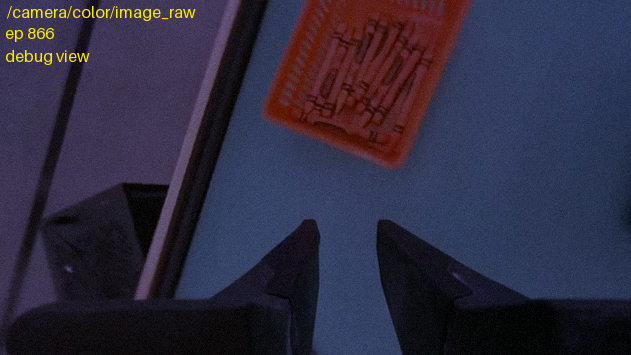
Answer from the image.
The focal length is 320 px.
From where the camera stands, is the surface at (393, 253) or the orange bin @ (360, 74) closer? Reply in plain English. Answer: The surface at (393, 253) is in front.
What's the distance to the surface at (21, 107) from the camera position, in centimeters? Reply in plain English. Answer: The surface at (21, 107) sits about 143.4 cm away.
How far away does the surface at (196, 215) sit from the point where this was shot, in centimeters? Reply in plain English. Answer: I'd say 32.6 cm.
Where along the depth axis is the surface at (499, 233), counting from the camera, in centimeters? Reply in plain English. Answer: The depth is 26.4 cm.
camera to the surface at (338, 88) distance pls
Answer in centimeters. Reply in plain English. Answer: 28.8 cm, roughly.
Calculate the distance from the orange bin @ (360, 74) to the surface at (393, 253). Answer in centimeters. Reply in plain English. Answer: They're about 23.4 cm apart.
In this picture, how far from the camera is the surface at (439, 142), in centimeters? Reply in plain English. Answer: 28.1 cm, roughly.
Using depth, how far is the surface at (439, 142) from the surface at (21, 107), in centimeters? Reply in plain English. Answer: approx 188.0 cm
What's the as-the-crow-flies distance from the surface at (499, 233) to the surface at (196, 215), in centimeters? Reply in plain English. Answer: roughly 28.2 cm
